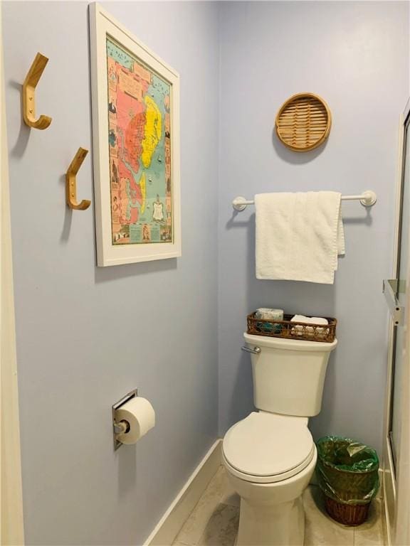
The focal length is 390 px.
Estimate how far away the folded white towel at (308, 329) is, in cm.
185.3
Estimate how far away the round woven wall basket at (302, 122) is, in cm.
192.1
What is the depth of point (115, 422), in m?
1.27
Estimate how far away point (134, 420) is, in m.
1.27
